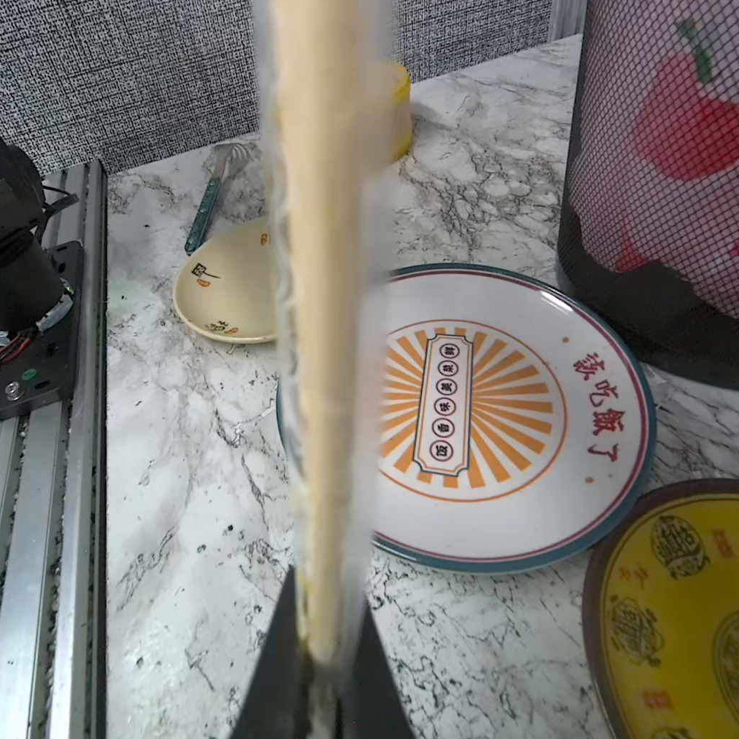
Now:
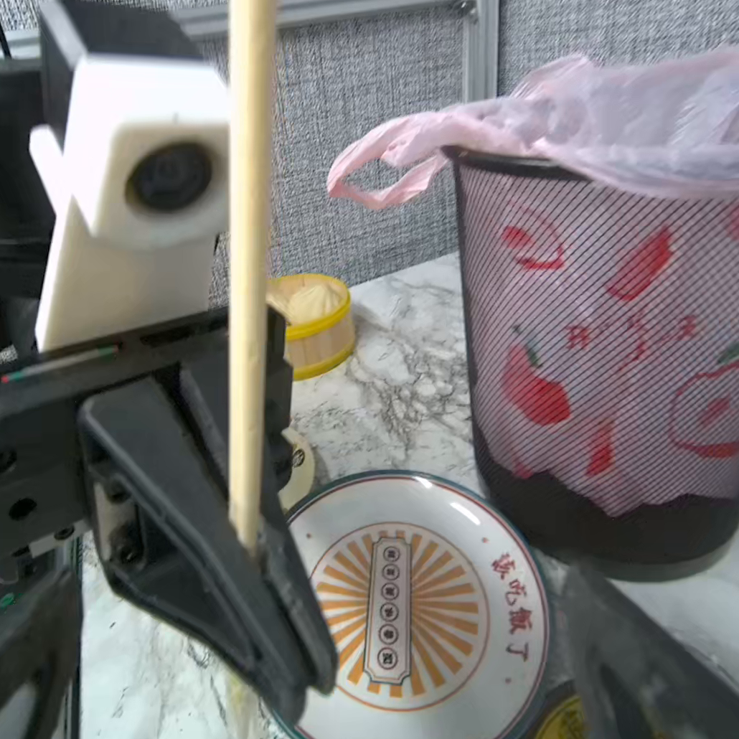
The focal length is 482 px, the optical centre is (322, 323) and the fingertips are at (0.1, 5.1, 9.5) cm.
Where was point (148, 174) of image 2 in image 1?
out of view
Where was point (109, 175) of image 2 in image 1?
out of view
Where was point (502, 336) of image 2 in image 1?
[654, 44]
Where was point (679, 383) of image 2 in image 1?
out of view
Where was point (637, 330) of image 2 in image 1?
out of view
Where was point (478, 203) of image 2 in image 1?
out of view
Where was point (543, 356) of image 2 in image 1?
[723, 59]
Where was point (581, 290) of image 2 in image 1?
out of view
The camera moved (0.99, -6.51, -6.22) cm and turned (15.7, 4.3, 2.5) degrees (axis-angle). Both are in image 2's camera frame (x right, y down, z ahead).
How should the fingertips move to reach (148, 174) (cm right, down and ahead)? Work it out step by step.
Same point in image 1: out of view, so can't triangulate
Depth by eye ≈ 9.7 cm
Right of the camera ≈ -3.5 cm
Down from the camera ≈ -2.8 cm
From the fingertips = (right, down, depth) − fingertips = (-3.5, -2.8, 9.7) − (0.1, 5.1, 9.5) = (-3.6, -7.9, 0.2) cm
Between the fingers? no
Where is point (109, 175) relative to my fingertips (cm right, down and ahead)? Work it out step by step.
Same point in image 1: out of view, so can't triangulate
Depth by eye ≈ 9.2 cm
Right of the camera ≈ -4.1 cm
Down from the camera ≈ -2.6 cm
From the fingertips = (right, down, depth) − fingertips = (-4.1, -2.6, 9.2) − (0.1, 5.1, 9.5) = (-4.2, -7.7, -0.3) cm
Between the fingers? no
